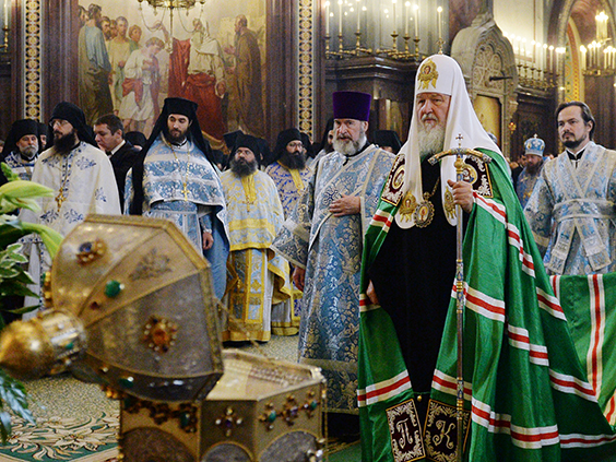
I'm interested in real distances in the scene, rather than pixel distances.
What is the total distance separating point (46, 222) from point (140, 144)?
2.90 metres

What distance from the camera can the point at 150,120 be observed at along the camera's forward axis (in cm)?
1089

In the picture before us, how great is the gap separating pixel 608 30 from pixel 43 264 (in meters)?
14.2

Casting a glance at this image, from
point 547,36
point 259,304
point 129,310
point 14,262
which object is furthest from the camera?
point 547,36

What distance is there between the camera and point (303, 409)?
4.34 ft

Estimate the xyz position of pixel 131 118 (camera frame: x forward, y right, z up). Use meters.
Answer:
(10.80, -2.22, 1.44)

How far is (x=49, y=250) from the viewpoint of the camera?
1.40 m

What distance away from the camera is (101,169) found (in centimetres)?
649

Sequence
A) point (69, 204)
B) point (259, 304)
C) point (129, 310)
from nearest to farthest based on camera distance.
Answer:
point (129, 310) < point (69, 204) < point (259, 304)

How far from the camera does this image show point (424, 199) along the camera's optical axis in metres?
3.67

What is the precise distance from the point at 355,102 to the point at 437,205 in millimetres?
1427

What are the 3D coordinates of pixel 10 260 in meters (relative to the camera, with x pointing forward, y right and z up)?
(1.40, -0.48, -0.05)

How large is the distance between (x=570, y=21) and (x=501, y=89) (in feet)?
18.7

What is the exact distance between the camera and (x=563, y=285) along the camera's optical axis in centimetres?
415

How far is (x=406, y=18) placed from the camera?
1090 cm

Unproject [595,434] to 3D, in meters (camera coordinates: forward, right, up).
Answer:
(3.64, 1.27, -0.90)

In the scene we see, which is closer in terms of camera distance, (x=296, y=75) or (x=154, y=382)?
(x=154, y=382)

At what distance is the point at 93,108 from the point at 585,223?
718 centimetres

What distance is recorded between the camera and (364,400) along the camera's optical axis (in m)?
3.62

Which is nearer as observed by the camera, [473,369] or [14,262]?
[14,262]

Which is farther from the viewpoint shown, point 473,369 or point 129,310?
point 473,369

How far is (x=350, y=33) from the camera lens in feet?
35.2

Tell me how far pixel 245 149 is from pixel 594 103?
1119cm
